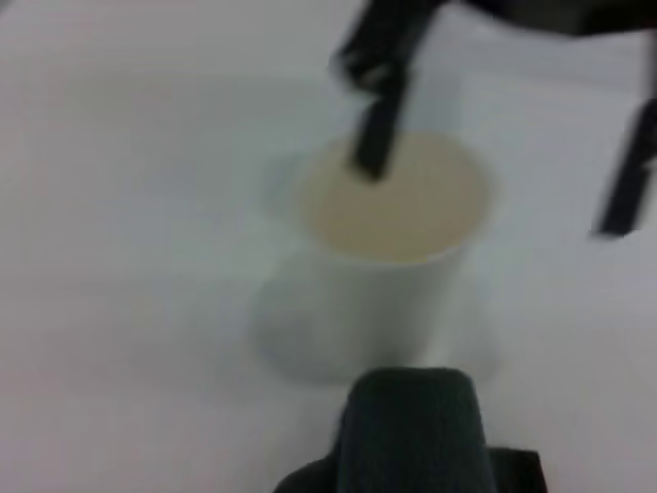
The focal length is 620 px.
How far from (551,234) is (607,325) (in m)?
0.06

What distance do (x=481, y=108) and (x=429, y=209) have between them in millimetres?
196

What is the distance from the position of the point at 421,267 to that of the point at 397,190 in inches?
1.41

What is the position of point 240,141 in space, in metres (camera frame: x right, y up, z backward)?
(-0.048, 0.064, -0.371)

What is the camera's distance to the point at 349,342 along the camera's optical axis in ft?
0.78

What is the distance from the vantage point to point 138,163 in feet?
1.18

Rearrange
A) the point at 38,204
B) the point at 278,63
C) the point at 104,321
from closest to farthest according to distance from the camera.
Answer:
the point at 104,321 → the point at 38,204 → the point at 278,63

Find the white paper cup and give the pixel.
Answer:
(380, 257)

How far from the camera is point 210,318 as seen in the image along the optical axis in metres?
0.28

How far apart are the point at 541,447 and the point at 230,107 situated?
26.9cm

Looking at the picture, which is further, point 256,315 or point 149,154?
point 149,154

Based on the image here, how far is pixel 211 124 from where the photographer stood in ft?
1.26

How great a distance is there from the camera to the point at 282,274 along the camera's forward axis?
0.972 ft

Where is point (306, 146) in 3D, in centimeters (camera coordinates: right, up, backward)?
(-0.9, 6.0, -36.5)

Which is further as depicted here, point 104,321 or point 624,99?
point 624,99

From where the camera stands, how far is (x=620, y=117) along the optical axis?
36.9cm

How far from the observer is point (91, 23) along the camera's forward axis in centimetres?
48.4

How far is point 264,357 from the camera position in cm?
26.4
